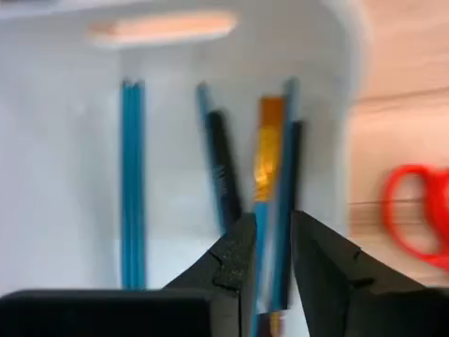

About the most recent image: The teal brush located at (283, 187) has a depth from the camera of 16.7 centimetres.
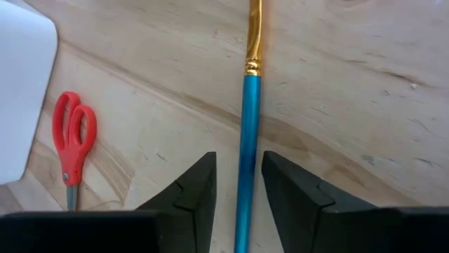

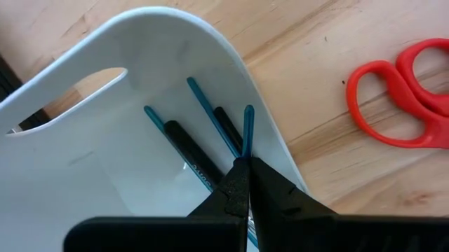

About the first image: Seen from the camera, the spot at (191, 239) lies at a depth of 18.5 centimetres.
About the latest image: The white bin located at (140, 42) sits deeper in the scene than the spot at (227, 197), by 6.1 centimetres.
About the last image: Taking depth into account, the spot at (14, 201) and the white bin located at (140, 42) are 11.6 centimetres apart.
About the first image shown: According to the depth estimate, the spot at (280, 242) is 17.0 centimetres from the camera.
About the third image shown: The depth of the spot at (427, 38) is 11.0 centimetres.
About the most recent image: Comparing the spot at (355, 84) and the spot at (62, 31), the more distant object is the spot at (62, 31).
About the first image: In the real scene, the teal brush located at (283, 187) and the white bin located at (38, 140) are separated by 13.1 centimetres, point to point.
